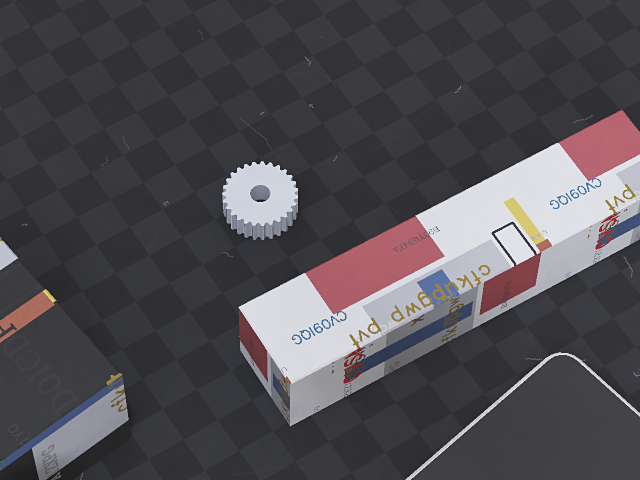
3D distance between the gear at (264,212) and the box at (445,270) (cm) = 10
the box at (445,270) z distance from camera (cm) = 100
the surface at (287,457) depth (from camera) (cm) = 100
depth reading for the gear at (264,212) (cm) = 105
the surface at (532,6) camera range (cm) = 113
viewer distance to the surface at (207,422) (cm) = 101
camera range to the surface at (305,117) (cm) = 109
